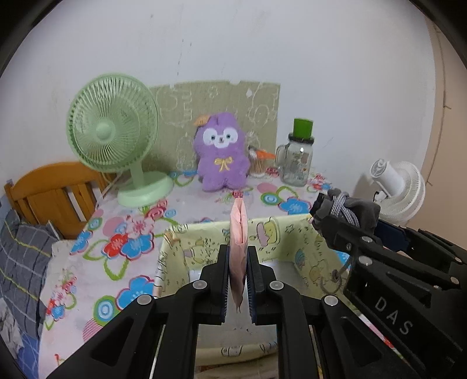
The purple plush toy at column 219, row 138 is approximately 12.3 cm in width.
